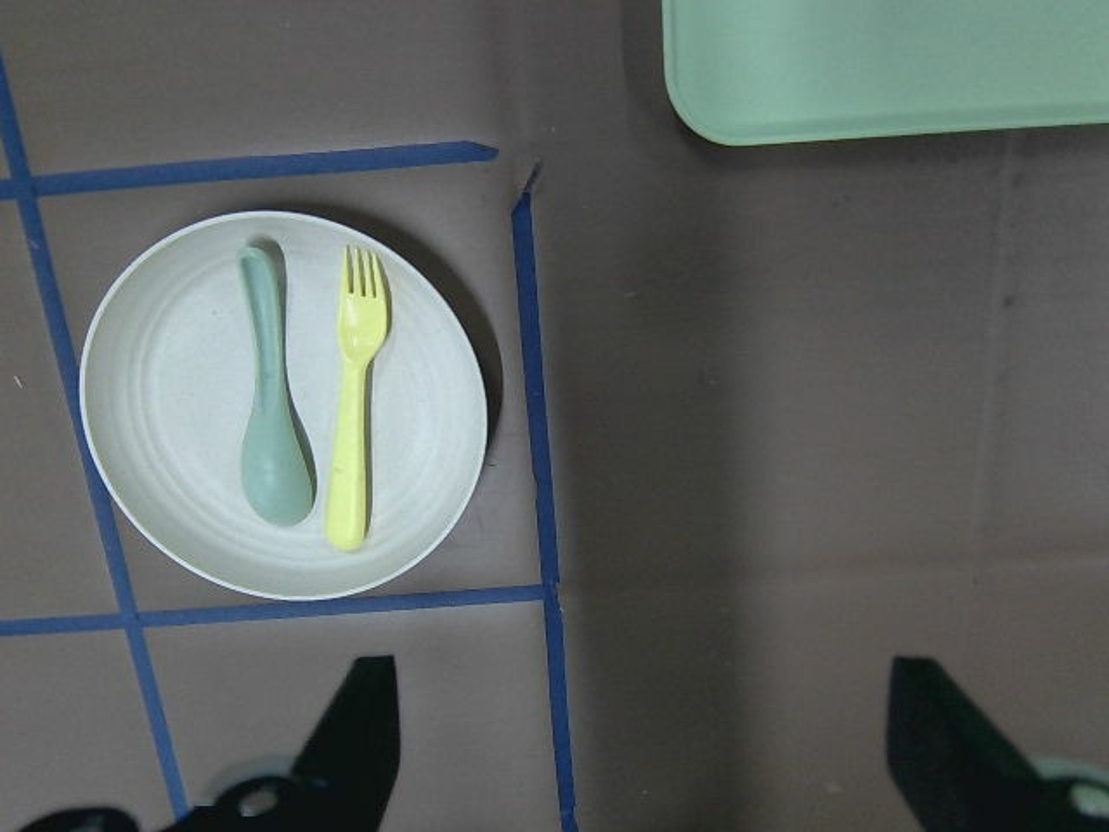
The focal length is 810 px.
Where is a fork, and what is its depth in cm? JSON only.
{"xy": [364, 293], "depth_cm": 39.7}
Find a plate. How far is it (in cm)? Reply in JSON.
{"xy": [167, 359], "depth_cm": 41.5}
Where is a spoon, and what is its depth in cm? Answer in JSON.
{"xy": [279, 486], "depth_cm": 42.7}
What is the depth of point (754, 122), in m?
0.386
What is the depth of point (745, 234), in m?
0.404
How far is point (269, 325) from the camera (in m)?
0.404
